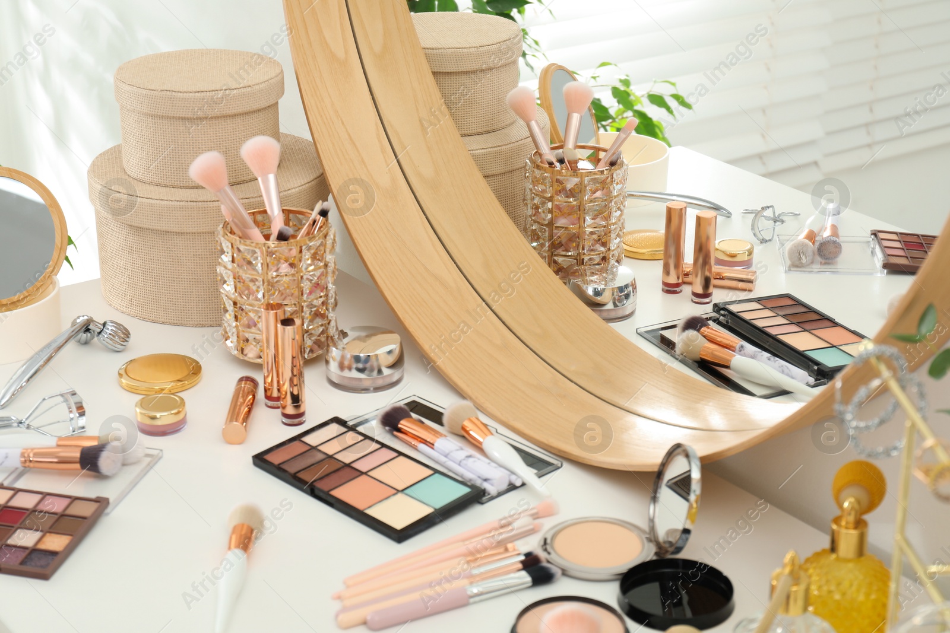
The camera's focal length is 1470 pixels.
> Estimate the real-world distance between the round storage box lid at column 199, row 82 and the beige woven storage box at column 178, row 234. (in cm) Don't use digits.
fourteen centimetres
> Tell me the distance from the camera to the eyeshadow palette at column 367, row 480. (in cm) Don't use digits.
one hundred thirteen centimetres
> The beige woven storage box at column 178, row 234 width? (in cm) Don't use digits.
twenty-two centimetres
> Please tell me the depth of the round storage box lid at column 199, row 82 as seen from the camera. (in cm) Don't use digits.
one hundred thirty-two centimetres
